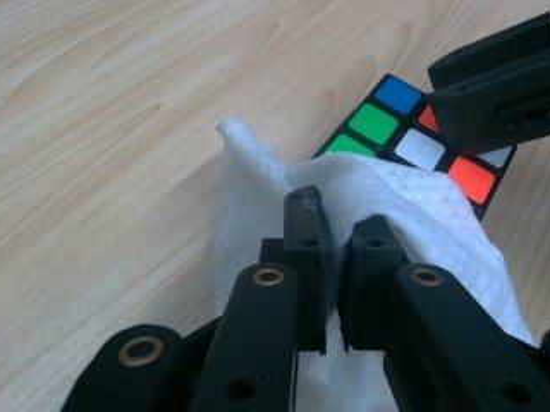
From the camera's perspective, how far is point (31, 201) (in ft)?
0.561

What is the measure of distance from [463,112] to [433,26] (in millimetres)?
177

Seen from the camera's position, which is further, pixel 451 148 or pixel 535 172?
pixel 535 172

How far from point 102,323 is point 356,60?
198 millimetres

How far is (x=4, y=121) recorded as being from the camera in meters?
0.192

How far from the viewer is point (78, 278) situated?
0.155m

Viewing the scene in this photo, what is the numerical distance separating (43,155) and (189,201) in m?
0.076

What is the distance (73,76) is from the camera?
0.210m

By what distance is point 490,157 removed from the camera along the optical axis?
0.125 metres

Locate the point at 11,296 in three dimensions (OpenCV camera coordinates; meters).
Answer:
(-0.104, 0.036, 0.150)

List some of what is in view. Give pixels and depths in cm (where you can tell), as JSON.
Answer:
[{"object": "white paper wipe", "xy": [255, 196]}, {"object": "cube", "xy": [408, 145], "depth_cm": 12.7}]

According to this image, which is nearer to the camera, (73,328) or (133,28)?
(73,328)

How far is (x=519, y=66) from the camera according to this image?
10.2cm

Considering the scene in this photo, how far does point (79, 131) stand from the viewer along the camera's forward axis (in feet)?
0.628

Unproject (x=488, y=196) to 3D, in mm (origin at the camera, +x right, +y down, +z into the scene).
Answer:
(72, -3, 121)

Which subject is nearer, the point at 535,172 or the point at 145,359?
the point at 145,359

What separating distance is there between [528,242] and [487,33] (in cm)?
16.0

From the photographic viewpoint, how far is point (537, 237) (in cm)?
17.5
